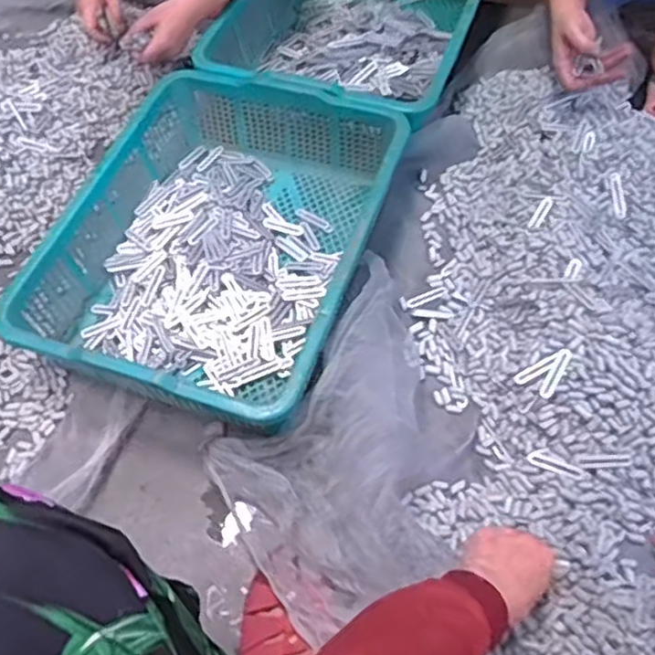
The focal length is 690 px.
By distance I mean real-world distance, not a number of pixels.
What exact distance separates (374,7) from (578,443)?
2.745 ft

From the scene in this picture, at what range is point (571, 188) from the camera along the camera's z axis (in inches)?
37.92

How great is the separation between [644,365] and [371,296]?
0.32 metres

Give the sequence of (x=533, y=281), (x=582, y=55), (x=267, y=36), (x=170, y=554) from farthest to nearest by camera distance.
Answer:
(x=267, y=36)
(x=582, y=55)
(x=533, y=281)
(x=170, y=554)

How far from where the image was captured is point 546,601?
0.69 meters

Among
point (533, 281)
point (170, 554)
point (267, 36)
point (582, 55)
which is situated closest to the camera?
point (170, 554)

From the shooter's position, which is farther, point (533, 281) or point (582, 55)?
point (582, 55)

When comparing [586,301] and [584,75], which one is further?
[584,75]

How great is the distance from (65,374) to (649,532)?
718 millimetres

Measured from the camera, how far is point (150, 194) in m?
1.00

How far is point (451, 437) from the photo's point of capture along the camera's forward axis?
813 millimetres

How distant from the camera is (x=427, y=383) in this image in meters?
0.86

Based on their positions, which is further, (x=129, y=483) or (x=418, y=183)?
(x=418, y=183)

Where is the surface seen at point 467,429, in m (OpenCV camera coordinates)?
(0.166, 0.121, 0.826)

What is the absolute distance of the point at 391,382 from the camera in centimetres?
77.2

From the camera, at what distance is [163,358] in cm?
87.0

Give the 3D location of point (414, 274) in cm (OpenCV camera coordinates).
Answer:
(12.0, -7.4, 95.7)

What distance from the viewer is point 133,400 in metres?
0.86

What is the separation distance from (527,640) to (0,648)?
1.616 ft

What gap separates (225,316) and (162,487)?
0.23m

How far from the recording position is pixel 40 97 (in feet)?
3.65

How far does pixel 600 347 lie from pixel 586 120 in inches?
16.00

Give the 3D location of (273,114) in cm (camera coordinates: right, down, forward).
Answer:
(-8.1, -31.9, 102.2)
